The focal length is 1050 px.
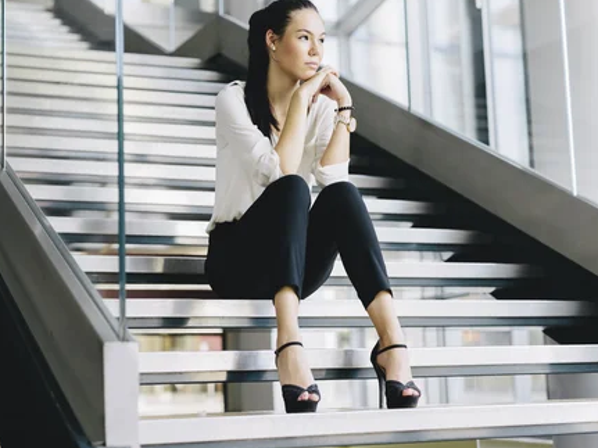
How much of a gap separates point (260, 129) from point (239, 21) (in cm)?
259

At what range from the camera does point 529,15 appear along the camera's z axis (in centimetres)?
352

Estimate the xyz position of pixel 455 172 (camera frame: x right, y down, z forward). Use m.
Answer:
(0.50, -0.16, 3.34)

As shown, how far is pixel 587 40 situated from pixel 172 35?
2684mm

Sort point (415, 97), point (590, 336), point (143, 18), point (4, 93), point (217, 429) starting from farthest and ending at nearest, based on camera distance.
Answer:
point (143, 18), point (415, 97), point (590, 336), point (4, 93), point (217, 429)

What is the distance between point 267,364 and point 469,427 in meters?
0.44

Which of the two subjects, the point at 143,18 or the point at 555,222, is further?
the point at 143,18

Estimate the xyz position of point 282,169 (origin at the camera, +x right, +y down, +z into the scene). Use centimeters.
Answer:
(-4, -12, 228)

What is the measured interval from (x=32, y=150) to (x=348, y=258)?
678mm

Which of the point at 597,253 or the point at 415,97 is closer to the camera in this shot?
the point at 597,253

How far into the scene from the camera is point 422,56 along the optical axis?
13.6 feet

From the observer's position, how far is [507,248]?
123 inches

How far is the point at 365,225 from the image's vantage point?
2.13 m

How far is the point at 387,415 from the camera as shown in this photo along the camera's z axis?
71.5 inches

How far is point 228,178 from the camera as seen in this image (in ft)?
7.86

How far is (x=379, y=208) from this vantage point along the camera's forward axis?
3.21 meters

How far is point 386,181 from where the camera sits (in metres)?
3.46

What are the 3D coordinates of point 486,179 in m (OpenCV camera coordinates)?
(0.57, -0.13, 3.21)

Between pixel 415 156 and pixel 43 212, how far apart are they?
1.82 metres

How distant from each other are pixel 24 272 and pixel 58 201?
0.50 metres

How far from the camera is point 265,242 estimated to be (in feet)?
6.92

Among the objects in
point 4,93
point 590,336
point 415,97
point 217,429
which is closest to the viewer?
point 217,429

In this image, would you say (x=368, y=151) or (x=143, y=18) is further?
(x=143, y=18)
